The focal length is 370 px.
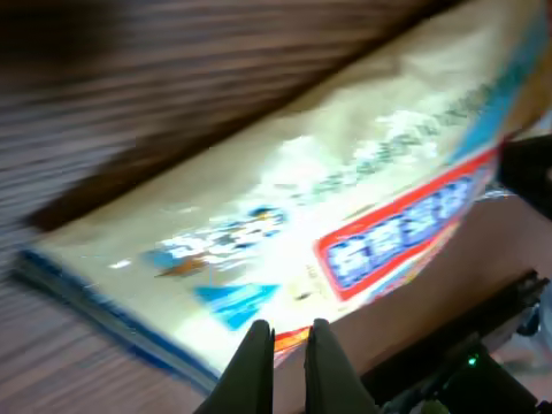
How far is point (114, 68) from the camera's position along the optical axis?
0.321 ft

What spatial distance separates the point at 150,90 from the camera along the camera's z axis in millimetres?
105

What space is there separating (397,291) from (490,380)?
0.152 meters

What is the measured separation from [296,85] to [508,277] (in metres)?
0.357

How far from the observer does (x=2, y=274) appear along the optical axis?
11.3 centimetres

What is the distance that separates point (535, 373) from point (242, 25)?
1.164m

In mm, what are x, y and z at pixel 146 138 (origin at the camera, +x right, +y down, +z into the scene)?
(-39, -20, 112)

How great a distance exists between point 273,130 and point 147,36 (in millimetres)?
47

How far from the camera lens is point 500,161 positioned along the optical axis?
6.20 inches

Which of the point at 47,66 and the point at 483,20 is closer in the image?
the point at 47,66

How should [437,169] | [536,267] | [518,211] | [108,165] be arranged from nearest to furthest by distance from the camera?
[108,165]
[437,169]
[518,211]
[536,267]

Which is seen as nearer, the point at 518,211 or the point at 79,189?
the point at 79,189

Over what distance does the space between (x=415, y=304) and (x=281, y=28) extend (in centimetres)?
23.8

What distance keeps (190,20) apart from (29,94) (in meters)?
0.044

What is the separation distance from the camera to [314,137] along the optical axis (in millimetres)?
127

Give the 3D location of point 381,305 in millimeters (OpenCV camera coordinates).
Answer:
(72, 67, 254)

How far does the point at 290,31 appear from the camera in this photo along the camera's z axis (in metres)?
0.115

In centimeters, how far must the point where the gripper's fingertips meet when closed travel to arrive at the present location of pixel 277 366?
14.6

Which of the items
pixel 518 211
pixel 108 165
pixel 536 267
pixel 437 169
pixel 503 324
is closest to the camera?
pixel 108 165

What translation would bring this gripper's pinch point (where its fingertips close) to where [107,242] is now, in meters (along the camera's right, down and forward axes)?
(-0.052, -0.024, 0.018)

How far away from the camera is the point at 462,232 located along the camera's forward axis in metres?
0.258

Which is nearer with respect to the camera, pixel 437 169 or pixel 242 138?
pixel 242 138

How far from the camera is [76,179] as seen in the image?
0.108m

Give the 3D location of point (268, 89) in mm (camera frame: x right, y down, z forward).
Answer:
(-2, -39, 123)

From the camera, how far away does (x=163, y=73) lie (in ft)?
0.341

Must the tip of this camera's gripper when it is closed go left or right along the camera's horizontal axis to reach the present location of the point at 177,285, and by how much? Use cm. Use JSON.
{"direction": "left", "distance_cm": 3.5}

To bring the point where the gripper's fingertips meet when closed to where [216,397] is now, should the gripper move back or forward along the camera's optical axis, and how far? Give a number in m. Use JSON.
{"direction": "back", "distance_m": 0.035}
